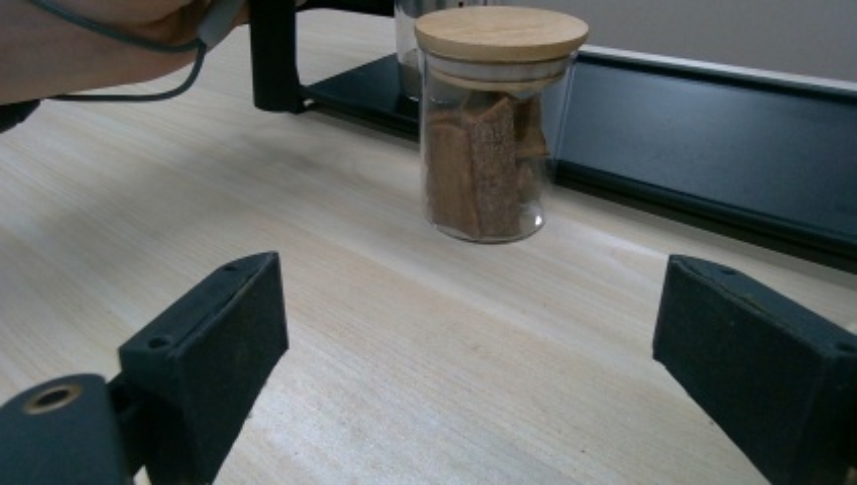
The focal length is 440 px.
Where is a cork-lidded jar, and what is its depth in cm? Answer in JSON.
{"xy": [498, 51], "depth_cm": 14.9}
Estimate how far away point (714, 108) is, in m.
0.297
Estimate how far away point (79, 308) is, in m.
0.174
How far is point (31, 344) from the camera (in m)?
0.160
